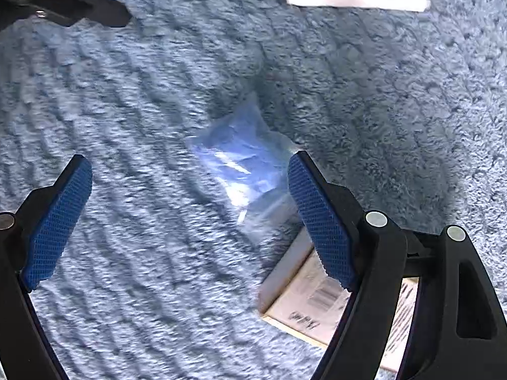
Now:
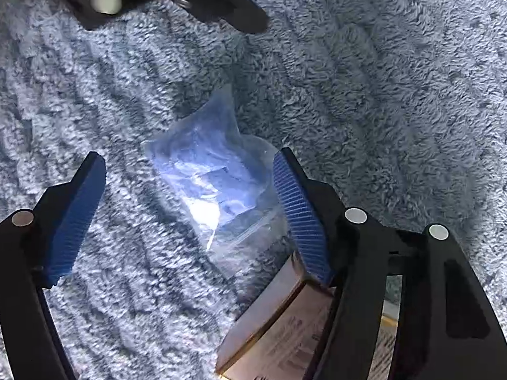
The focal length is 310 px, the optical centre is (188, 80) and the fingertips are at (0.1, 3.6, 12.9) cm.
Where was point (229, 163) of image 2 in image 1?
[259, 151]
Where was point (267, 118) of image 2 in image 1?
[283, 118]
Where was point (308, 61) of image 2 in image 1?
[313, 74]
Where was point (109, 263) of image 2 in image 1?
[153, 242]
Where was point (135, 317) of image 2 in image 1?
[176, 287]
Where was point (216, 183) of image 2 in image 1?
[249, 167]
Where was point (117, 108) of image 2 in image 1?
[158, 110]
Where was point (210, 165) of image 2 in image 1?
[245, 154]
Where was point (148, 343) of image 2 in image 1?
[188, 310]
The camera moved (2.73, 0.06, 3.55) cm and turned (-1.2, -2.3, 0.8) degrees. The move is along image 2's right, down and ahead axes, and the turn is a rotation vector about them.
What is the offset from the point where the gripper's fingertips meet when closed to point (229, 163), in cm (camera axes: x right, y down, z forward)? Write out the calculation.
Same point in image 1: (259, 151)
Lens distortion: small
Without the rotation = (259, 151) rotated by (1.2, 2.3, -0.8) degrees = (273, 144)
Parallax in x = 273 - 229 = 44 px
Pixels from centre = 273 - 188 = 85 px
Depth = (focal length * move right - pixels from centre * move ahead) / parallax = (310 * 2.73 - 85 * 3.55) / 44 = (846.3 - 301.75) / 44 = 544.55 / 44 = 12.4 cm
Right of the camera = (x - centre x) * depth / focal length = (229 - 188) * 12.4 / 310 = 1.6 cm
Down from the camera = (y - centre y) * depth / focal length = (163 - 80) * 12.4 / 310 = 3.3 cm
From the fingertips = (right, down, depth) - fingertips = (1.6, 3.3, 12.4) - (0.1, 3.6, 12.9) = (1.5, -0.3, -0.5) cm
Between the fingers? yes
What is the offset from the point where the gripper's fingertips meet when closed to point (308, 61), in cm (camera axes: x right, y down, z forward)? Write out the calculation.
Same point in image 1: (313, 74)
Lens distortion: too large to triangulate
Depth ~ 14.8 cm
Right of the camera ~ 6.1 cm
Down from the camera ~ -0.9 cm
From the fingertips = (right, down, depth) - fingertips = (6.1, -0.9, 14.8) - (0.1, 3.6, 12.9) = (6.0, -4.5, 1.9) cm
Between the fingers? no
